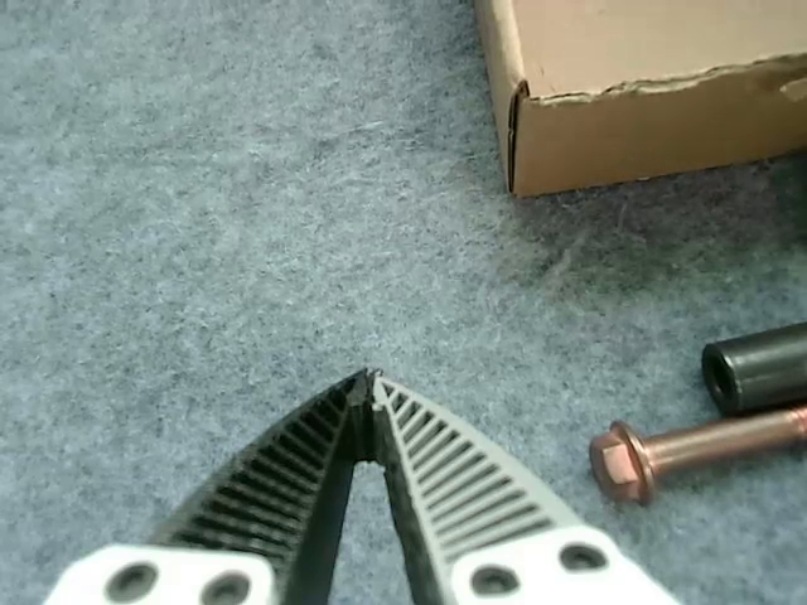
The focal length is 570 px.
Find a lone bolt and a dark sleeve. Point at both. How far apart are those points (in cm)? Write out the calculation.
Lone bolt: pixel (686, 451), depth ≈ 13.6 cm
Dark sleeve: pixel (758, 366), depth ≈ 13.5 cm
Gap in the image plane ≈ 2.6 cm
Depth gap = 13.6 - 13.5 = 0.1 cm
Total distance = √(gap in the image plane² + depth gap²) = √(2.6² + 0.1²) = 2.6 cm
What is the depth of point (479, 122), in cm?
18.8
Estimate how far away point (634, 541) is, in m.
0.142
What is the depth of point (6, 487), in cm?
17.8
